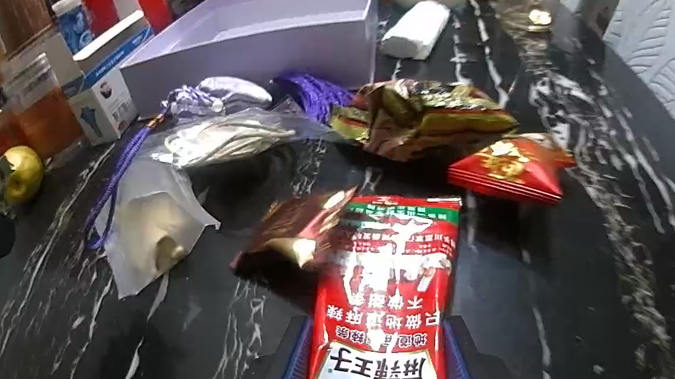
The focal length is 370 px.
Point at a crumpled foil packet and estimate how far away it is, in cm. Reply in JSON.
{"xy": [427, 115], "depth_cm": 16.7}
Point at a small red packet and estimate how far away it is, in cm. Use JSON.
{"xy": [510, 168], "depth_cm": 15.0}
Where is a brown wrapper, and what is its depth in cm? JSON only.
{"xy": [296, 233], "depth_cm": 13.8}
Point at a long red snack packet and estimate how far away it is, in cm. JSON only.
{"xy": [385, 358], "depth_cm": 10.3}
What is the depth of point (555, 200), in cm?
14.1
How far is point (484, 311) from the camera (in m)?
0.14
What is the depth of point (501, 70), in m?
0.28
